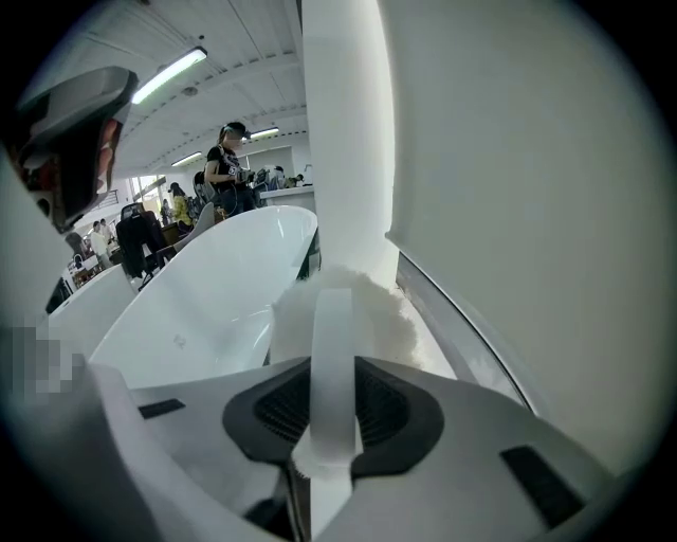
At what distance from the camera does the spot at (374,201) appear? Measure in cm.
33.3
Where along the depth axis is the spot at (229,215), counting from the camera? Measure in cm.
123.6
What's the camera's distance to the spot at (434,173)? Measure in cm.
17.2
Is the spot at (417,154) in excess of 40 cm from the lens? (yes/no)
no
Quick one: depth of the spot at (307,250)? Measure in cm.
47.4
